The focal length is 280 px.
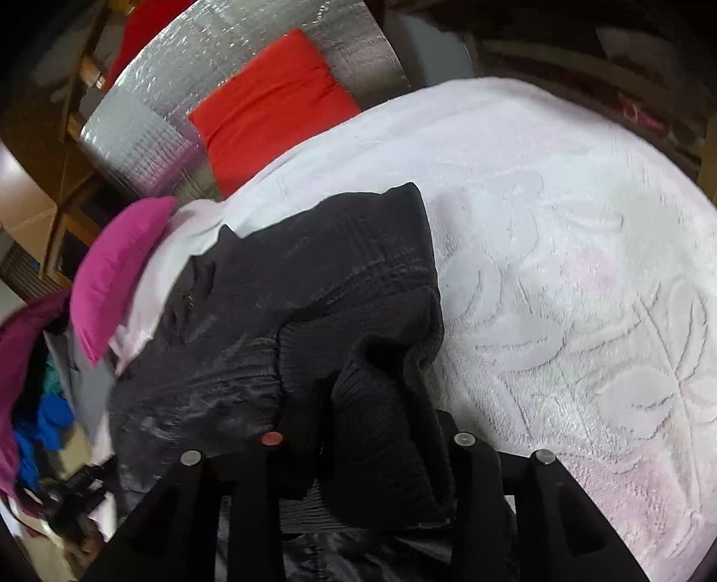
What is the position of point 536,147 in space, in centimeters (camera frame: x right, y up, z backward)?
(15.8, 15.3, -17.9)

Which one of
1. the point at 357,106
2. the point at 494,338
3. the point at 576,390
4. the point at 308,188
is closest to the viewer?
the point at 576,390

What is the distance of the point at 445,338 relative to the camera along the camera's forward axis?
0.15 metres

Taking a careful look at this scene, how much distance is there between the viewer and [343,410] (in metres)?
0.10

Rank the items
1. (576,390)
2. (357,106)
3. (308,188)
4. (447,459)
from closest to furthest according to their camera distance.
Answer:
(447,459), (576,390), (308,188), (357,106)

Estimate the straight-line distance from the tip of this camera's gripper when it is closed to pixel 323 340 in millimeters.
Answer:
32

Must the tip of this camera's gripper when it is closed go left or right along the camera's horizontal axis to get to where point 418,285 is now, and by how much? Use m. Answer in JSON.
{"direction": "right", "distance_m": 0.025}

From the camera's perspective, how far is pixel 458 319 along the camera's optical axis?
0.491ft

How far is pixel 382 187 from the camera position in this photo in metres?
0.24

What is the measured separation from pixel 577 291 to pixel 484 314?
58 millimetres

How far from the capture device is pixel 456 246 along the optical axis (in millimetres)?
172

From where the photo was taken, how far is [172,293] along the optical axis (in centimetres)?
33.8

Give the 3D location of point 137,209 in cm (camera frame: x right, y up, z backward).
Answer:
(-46.3, 21.9, -39.4)

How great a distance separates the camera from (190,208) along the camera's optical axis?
1.658 ft

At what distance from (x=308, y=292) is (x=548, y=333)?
0.434 feet

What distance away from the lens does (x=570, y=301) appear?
11.9 centimetres

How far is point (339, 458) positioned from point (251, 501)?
39 millimetres

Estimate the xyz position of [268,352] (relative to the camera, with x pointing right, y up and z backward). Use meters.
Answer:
(-0.055, -0.022, -0.153)

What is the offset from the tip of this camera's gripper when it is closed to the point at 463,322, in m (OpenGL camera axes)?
(0.055, 0.033, -0.018)

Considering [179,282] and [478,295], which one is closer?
[478,295]

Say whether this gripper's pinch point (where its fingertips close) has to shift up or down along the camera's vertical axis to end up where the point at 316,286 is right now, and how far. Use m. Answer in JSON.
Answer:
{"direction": "up", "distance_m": 0.052}

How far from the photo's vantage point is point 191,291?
0.31 metres

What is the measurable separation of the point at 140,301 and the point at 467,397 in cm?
62.9

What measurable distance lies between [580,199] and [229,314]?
0.29 metres

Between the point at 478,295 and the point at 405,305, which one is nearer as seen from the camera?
the point at 405,305

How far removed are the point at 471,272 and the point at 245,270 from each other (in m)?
0.20

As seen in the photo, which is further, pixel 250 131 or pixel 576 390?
pixel 250 131
